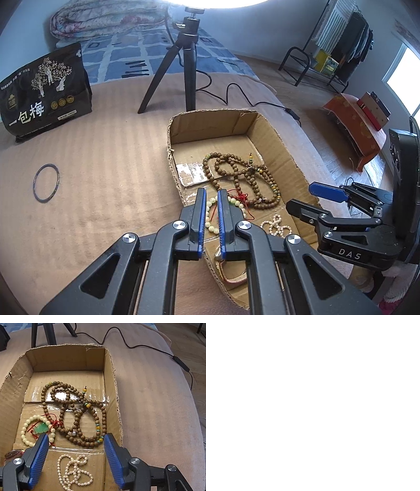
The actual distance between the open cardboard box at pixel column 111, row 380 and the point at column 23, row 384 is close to 16.7 cm.
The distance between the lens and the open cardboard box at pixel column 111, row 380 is 19.7 cm.
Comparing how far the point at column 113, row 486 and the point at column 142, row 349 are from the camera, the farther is the point at column 142, row 349.
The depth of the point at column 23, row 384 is 21.8 cm.
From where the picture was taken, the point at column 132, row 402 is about 24.0 cm away.
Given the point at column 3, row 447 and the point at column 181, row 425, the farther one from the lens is the point at column 181, row 425.
